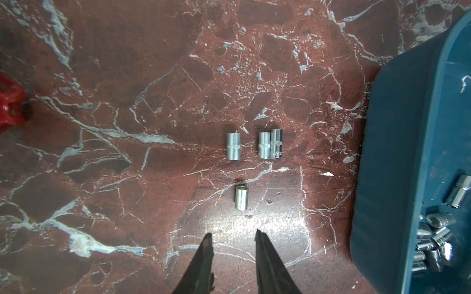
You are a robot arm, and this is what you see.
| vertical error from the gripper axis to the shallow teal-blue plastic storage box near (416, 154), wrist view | Up: 3 cm |
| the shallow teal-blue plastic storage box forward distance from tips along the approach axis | 4 cm |
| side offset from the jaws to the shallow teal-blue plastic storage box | Right: 12 cm |
